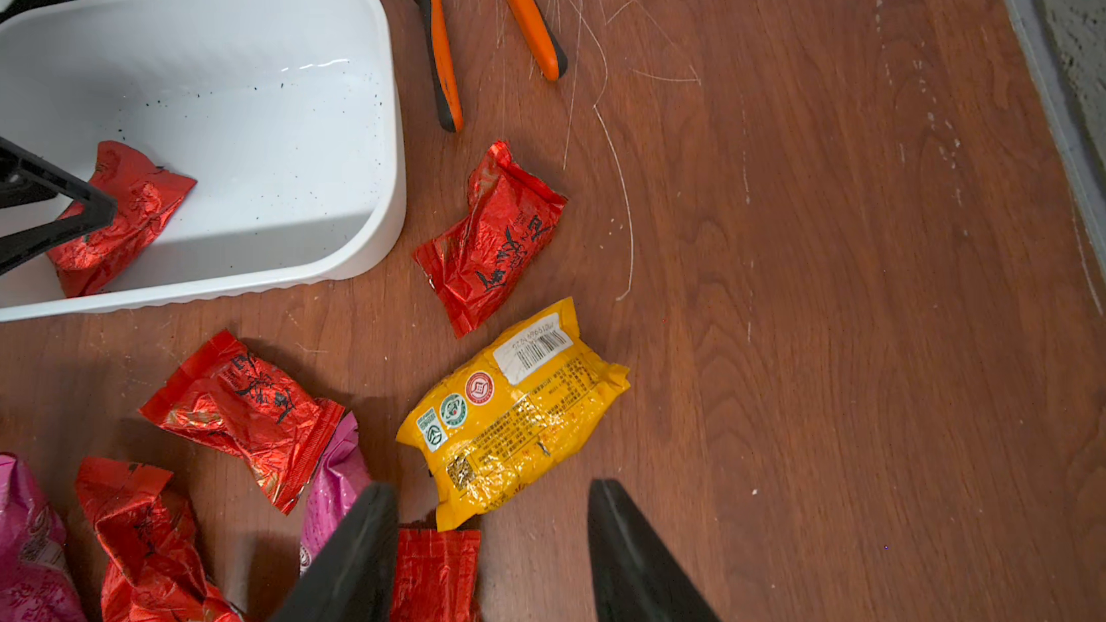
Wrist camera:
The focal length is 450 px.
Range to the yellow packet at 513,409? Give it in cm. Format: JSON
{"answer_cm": 22.2}

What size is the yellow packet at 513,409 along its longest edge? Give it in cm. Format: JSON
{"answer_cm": 10.0}

